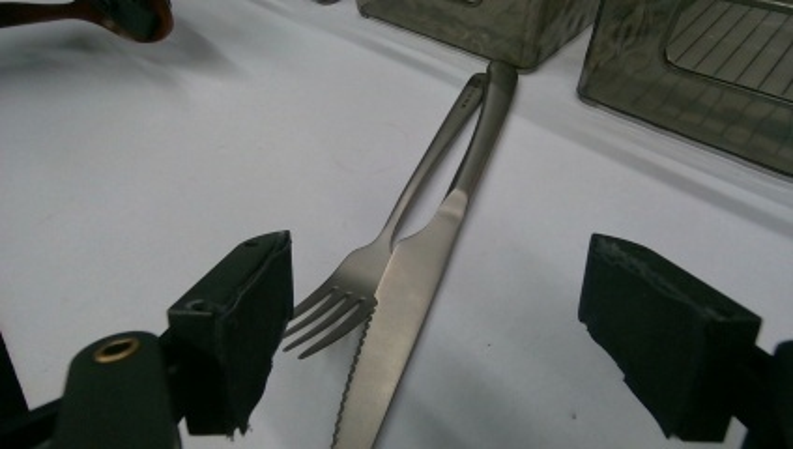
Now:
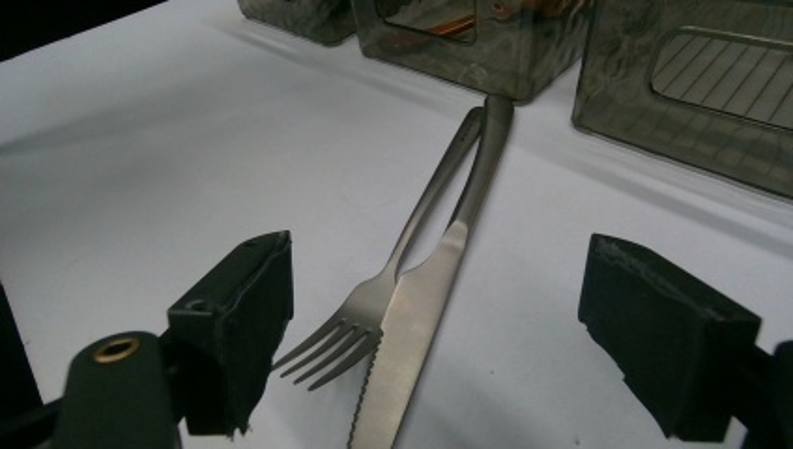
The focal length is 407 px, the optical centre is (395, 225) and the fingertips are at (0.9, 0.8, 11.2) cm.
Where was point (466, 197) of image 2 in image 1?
[465, 166]
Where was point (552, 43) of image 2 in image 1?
[562, 9]
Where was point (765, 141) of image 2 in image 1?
[777, 117]
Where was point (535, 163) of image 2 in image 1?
[538, 133]
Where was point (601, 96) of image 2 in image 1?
[610, 65]
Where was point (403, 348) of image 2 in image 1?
[397, 318]
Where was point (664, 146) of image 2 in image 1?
[671, 121]
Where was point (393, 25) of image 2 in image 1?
out of view
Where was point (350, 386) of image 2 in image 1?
[342, 355]
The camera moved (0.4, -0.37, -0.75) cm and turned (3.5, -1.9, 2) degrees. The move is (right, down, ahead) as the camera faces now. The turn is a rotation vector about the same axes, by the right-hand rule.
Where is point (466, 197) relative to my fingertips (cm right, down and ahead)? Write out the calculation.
Same point in image 1: (465, 166)
Lens distortion: small
Without the rotation = (465, 166) rotated by (-3.5, 1.9, -2) degrees = (477, 188)
Shift in x = 477 − 466 = 11 px
Pixels from centre = 477 − 395 = 82 px
Depth = (focal length × move right − pixels from centre × move ahead) ÷ shift = (407 × 0.4 − 82 × (-0.75)) ÷ 11 = (162.8 − (-61.5)) ÷ 11 = 224.3 ÷ 11 = 20.4 cm
Right of the camera = (x − centre x) × depth ÷ focal length = (466 − 395) × 20.4 ÷ 407 = 3.6 cm
Down from the camera = (y − centre y) × depth ÷ focal length = (197 − 225) × 20.4 ÷ 407 = -1.4 cm
Offset = (right, down, depth) − fingertips = (3.6, -1.4, 20.4) − (0.9, 0.8, 11.2) = (2.7, -2.2, 9.2) cm
Between the fingers? no
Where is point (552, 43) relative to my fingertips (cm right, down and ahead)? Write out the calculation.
Same point in image 1: (562, 9)
Lens distortion: small
Without the rotation = (562, 9) rotated by (-3.5, 1.9, -2) degrees = (565, 31)
Shift in x = 565 − 552 = 13 px
Pixels from centre = 565 − 395 = 170 px
Depth = (focal length × move right − pixels from centre × move ahead) ÷ shift = (407 × 0.4 − 170 × (-0.75)) ÷ 13 = (162.8 − (-127.5)) ÷ 13 = 290.3 ÷ 13 = 22.3 cm
Right of the camera = (x − centre x) × depth ÷ focal length = (552 − 395) × 22.3 ÷ 407 = 8.6 cm
Down from the camera = (y − centre y) × depth ÷ focal length = (43 − 225) × 22.3 ÷ 407 = -10.0 cm
Offset = (right, down, depth) − fingertips = (8.6, -10.0, 22.3) − (0.9, 0.8, 11.2) = (7.7, -10.8, 11.1) cm
Between the fingers? no
